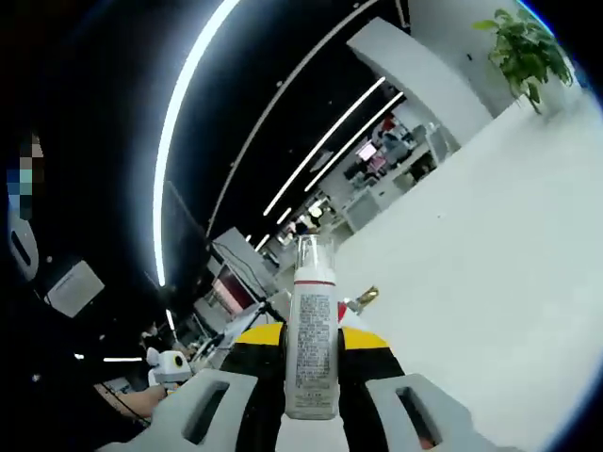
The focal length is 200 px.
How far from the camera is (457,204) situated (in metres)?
0.432

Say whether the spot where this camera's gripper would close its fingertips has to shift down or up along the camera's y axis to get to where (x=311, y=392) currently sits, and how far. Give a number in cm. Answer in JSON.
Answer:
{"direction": "down", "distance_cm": 2.3}

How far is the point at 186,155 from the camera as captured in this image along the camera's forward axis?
2.228 metres

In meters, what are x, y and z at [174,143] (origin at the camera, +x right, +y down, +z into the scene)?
(-1.778, -1.167, 1.890)

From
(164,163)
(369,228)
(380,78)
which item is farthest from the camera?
(380,78)

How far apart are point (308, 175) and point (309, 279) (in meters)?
5.698

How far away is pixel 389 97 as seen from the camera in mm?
4407

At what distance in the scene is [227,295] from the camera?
3.085ft

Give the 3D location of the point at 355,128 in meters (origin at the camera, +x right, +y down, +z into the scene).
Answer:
(1.210, -3.057, 5.062)

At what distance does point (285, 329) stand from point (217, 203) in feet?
14.335

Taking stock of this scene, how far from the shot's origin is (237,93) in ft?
6.478

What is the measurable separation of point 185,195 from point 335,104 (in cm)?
366.9

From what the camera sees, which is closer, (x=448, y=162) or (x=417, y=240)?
(x=417, y=240)

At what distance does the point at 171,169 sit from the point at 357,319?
9.949 feet

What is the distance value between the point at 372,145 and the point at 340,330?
18.481 feet

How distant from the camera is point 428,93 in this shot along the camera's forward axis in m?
1.784

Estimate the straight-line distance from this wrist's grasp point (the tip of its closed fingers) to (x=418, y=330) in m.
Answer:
0.208

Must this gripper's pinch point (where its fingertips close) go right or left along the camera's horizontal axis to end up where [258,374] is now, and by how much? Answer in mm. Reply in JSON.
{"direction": "left", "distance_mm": 32}

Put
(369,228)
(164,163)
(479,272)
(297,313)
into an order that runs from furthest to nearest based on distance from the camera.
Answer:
1. (164,163)
2. (369,228)
3. (479,272)
4. (297,313)

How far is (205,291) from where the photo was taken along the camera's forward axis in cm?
502.8

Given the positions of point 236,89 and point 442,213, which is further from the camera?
point 236,89

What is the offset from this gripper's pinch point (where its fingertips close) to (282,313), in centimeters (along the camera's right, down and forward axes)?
(-5.5, 5.5, 13.5)

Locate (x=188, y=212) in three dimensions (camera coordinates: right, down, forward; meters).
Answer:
(-0.488, -0.087, 0.666)

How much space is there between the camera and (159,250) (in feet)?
9.048

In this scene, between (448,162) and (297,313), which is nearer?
(297,313)

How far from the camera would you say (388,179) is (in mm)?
2515

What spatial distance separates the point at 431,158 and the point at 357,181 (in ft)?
8.992
